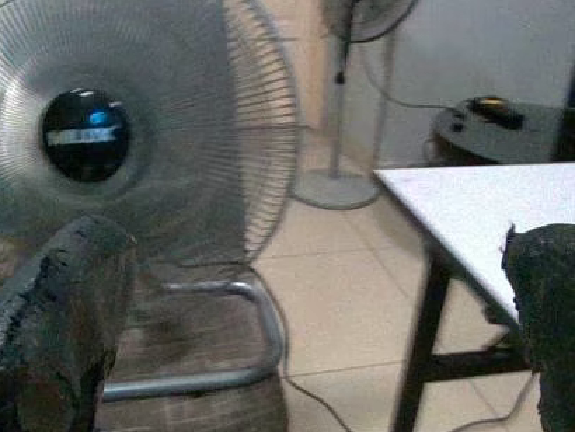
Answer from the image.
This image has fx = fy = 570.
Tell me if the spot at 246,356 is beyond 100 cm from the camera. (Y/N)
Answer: N.
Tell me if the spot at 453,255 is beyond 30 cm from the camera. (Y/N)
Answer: Y.
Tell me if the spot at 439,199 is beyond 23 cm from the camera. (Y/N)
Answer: Y.
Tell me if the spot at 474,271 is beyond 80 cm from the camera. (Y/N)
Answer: N.
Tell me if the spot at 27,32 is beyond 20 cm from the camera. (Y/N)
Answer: Y.
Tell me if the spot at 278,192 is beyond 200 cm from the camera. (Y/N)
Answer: N.
